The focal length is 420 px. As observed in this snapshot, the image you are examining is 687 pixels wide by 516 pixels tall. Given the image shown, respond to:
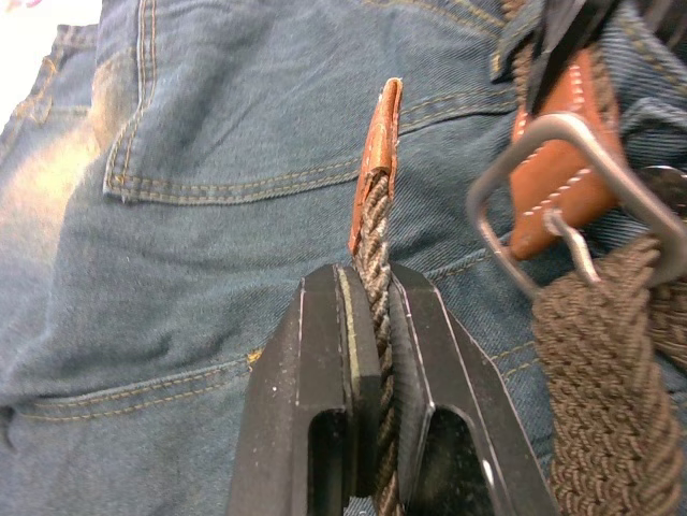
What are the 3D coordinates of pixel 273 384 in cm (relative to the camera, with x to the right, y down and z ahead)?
(-1.0, 1.8, 6.1)

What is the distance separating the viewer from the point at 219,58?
213mm

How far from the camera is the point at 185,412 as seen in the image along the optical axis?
141mm

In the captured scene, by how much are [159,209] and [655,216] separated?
6.67 inches

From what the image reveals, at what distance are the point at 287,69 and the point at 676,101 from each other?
169mm

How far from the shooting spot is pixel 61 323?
0.504ft

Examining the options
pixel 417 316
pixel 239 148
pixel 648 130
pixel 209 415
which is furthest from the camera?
pixel 239 148

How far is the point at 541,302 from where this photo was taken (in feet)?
0.35

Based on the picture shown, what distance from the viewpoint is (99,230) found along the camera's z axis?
0.553 feet

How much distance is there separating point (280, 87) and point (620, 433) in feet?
0.63

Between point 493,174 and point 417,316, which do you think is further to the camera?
point 493,174

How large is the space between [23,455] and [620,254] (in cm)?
20.0

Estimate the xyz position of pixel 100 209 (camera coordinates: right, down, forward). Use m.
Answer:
(-0.101, -0.020, 0.174)

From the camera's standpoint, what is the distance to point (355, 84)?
188mm

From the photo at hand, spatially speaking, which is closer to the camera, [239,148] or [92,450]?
[92,450]

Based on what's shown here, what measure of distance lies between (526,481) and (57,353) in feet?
0.53

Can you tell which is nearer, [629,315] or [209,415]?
[629,315]

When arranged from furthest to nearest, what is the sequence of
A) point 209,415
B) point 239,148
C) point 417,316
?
point 239,148 > point 209,415 > point 417,316

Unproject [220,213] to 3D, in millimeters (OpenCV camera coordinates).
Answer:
(-52, -18, 178)

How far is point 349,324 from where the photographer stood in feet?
0.22

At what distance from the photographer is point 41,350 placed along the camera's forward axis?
6.06 inches

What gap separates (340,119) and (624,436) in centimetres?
14.9

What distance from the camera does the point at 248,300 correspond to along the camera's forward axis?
0.15 metres
